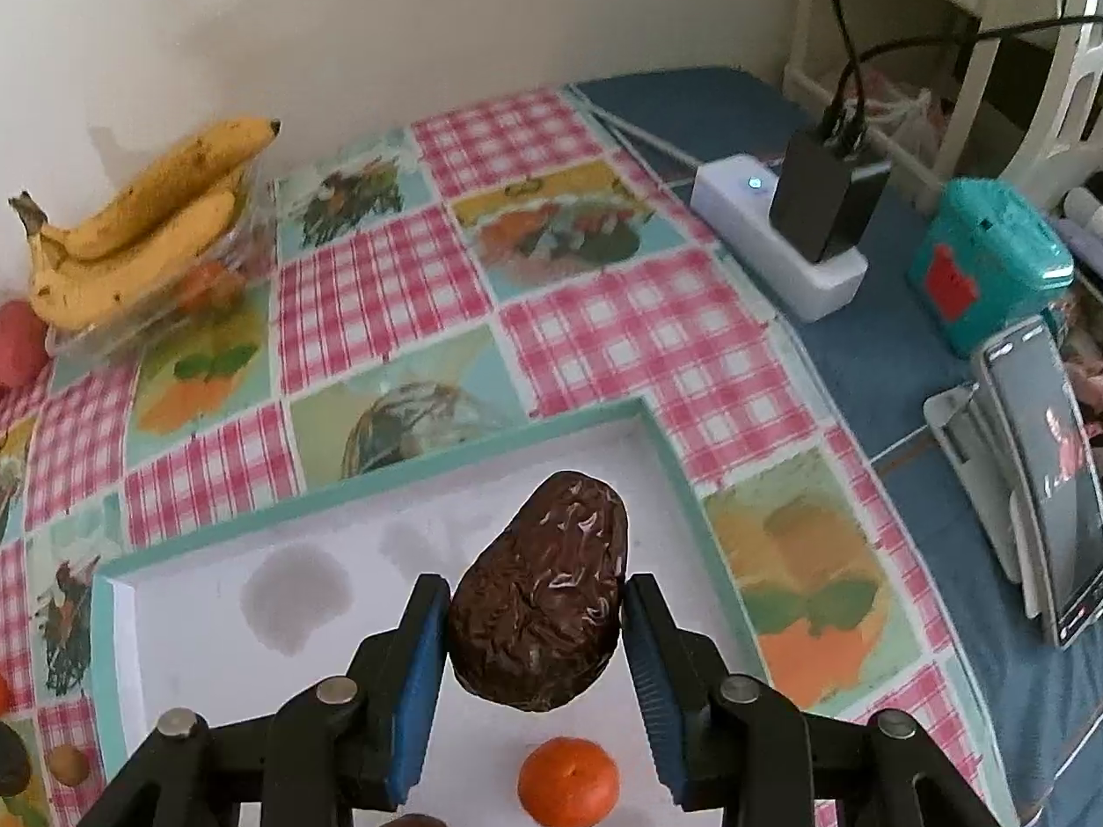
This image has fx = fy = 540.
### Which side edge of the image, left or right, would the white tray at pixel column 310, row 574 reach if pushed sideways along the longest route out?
right

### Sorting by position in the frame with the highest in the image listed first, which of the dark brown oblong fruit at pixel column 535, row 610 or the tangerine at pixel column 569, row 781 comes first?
the dark brown oblong fruit

